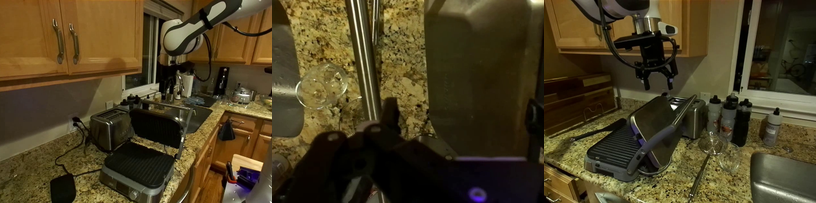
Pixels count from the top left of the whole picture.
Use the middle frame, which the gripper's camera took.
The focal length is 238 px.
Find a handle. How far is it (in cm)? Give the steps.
Pixel: (361, 47)
Endpoints: (352, 45), (372, 43)
Span in pixels = √((372 − 352)² + (45 − 43)²) = 20 px
True span ≈ 1.8 cm
Distance from the camera = focal length × true span / span in pixels = 238 × 1.8 / 20 = 21.4 cm
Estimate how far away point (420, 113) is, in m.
0.58
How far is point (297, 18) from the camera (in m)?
0.53
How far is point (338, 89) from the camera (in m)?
0.57
